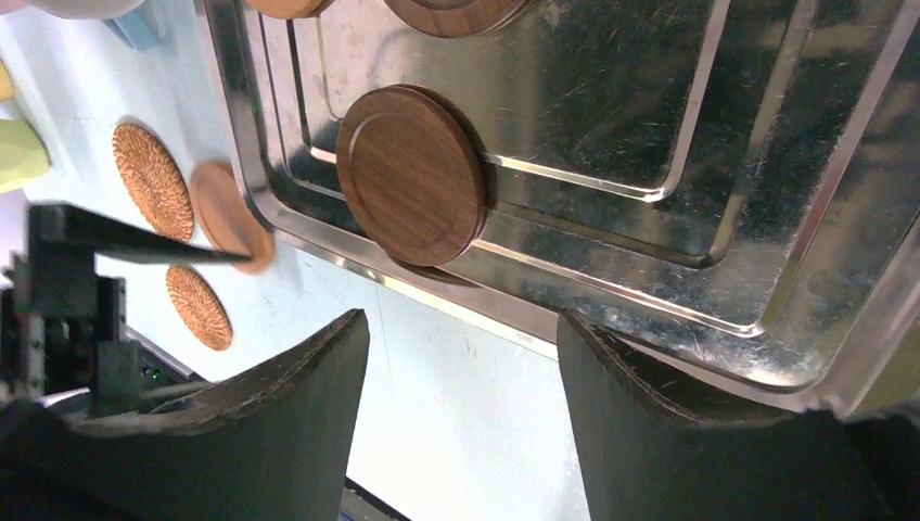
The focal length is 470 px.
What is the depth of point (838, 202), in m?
0.144
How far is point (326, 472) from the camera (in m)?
0.103
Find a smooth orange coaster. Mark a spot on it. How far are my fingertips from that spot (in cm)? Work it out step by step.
Where the fingertips would meet: pixel (462, 316), depth ≈ 14.9 cm
Smooth orange coaster: pixel (222, 206), depth ≈ 34.6 cm
Ahead = object depth - fingertip depth = 34.6 - 14.9 = 19.7 cm
Right of the fingertips ≈ -17.9 cm
Down from the fingertips ≈ -5.9 cm
Total distance = sqrt(ahead^2 + right^2 + down^2) = sqrt(19.7^2 + (-17.9)^2 + (-5.9)^2) = 27.3 cm
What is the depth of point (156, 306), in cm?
54.5
